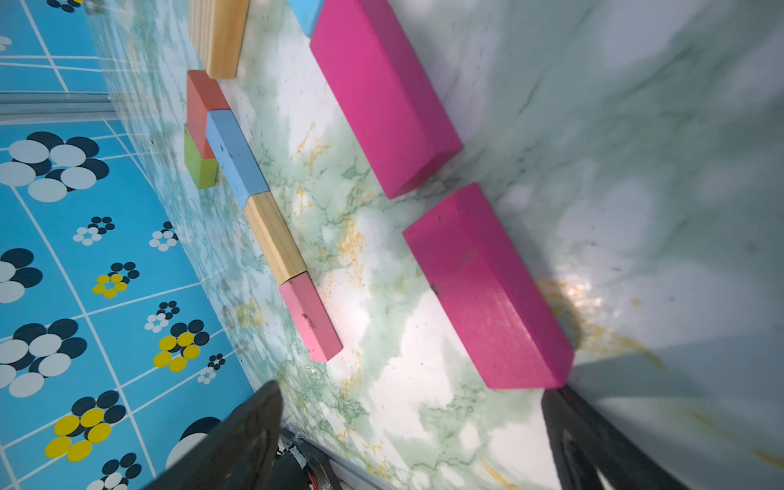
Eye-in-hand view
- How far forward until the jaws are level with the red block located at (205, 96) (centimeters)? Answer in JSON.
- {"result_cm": 14.7}
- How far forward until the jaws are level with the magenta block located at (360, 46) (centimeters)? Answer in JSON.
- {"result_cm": 3.9}
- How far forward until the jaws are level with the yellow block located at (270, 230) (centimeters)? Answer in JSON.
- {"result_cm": 10.8}
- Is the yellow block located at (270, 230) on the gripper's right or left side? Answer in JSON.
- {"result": "left"}
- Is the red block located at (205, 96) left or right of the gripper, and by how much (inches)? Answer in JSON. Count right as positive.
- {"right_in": -5.6}
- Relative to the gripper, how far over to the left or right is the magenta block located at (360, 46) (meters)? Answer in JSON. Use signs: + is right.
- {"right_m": -0.015}
